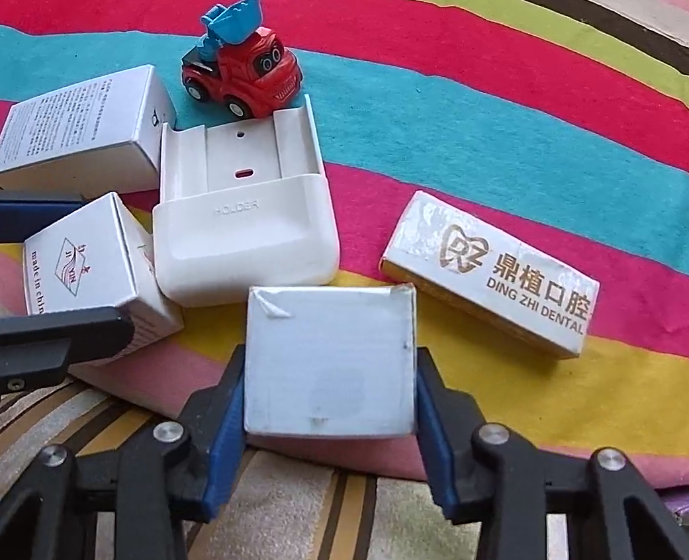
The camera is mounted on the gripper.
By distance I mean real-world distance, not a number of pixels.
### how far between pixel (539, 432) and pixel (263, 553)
10.4 cm

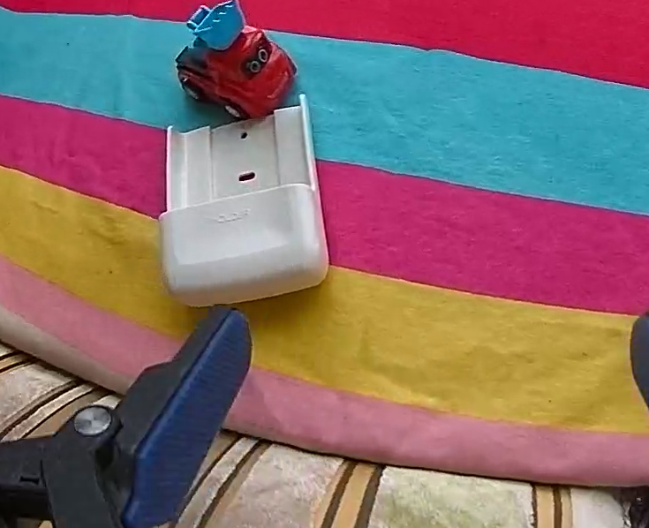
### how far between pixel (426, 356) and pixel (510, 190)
7.4 cm

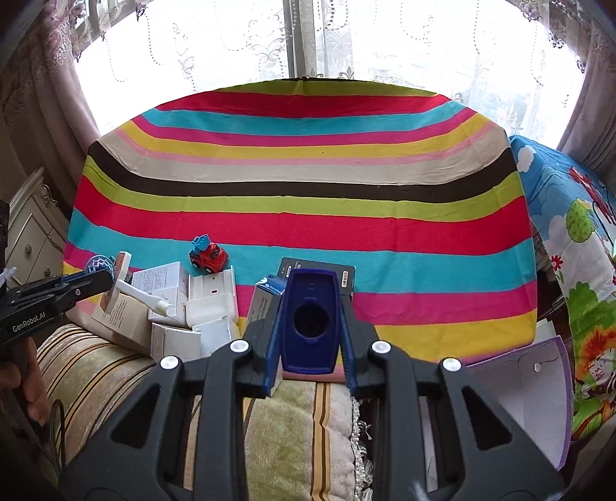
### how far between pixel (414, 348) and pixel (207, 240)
28.2 cm

